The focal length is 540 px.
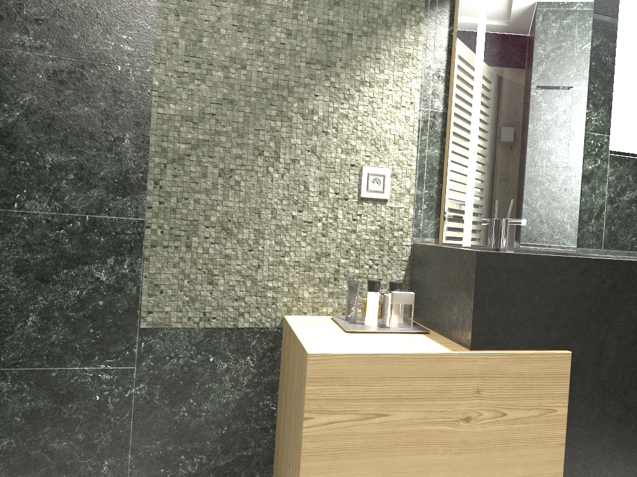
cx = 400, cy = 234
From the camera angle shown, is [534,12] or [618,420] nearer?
[618,420]

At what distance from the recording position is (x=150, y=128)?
6.57 feet

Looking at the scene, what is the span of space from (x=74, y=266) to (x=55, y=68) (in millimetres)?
702

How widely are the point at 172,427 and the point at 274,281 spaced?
0.66 meters

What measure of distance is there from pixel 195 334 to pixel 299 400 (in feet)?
2.12

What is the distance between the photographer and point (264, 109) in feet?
6.97

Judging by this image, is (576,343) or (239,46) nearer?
(576,343)

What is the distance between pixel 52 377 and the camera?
6.32 ft

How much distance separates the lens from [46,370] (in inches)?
75.6

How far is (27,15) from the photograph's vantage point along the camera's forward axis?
1.87 metres

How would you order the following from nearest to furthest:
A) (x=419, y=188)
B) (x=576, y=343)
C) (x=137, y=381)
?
(x=576, y=343) → (x=137, y=381) → (x=419, y=188)

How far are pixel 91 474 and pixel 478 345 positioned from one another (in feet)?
4.86

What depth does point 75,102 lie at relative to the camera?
6.31 ft

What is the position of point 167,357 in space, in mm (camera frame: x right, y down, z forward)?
(-873, 463, 2041)

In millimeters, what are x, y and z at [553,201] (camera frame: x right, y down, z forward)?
(706, -151, 2493)

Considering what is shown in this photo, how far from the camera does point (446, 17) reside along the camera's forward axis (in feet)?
7.73

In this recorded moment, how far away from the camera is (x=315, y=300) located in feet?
7.24

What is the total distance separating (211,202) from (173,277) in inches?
12.4

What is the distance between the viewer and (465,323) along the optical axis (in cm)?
179

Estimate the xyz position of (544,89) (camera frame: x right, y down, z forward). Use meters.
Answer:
(0.66, -0.66, 2.46)

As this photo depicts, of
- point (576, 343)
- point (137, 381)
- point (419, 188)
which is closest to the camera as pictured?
point (576, 343)

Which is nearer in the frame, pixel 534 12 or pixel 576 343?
pixel 576 343

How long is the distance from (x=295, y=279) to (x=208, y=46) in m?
0.95
